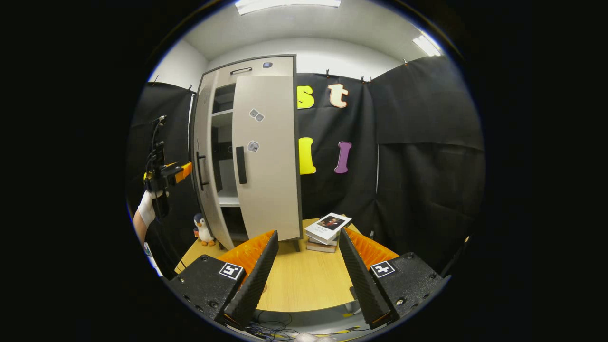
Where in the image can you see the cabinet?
(247,71)

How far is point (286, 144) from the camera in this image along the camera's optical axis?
1.742 ft

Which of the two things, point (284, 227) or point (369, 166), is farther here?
point (369, 166)

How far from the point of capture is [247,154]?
504 mm

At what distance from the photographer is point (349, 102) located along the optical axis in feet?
3.287

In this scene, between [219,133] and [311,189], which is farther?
[311,189]

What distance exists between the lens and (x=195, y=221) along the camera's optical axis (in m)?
0.631

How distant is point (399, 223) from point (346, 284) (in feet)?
2.733

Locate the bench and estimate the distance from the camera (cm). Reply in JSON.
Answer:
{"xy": [304, 280], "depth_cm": 45.5}

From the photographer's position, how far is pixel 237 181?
1.714ft

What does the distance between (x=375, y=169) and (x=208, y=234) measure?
1.411 meters

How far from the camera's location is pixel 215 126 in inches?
24.27

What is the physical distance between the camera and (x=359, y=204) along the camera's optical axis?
1.244 m

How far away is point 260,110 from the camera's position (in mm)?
469

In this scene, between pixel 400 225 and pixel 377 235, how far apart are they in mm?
335

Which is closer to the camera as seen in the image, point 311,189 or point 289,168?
point 289,168

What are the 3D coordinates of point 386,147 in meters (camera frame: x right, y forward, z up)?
(0.689, 1.016, 0.331)

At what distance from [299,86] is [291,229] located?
1.174 m

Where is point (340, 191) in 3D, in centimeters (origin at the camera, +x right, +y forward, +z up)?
(31.1, 120.3, -8.4)
